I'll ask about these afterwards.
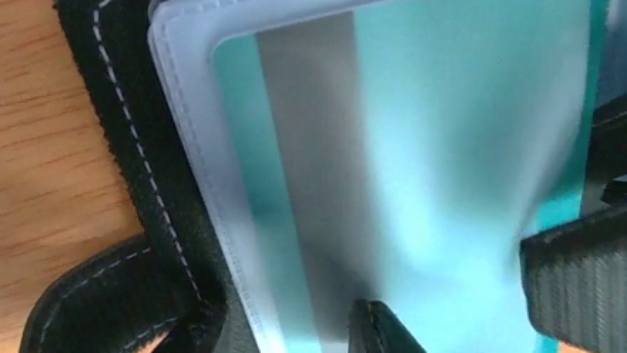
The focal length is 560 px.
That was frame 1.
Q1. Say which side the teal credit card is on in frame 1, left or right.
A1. Right

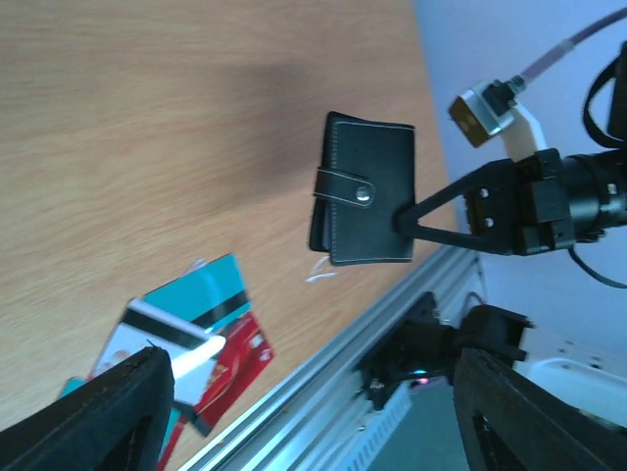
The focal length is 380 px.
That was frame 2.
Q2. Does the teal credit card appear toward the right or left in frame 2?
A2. Left

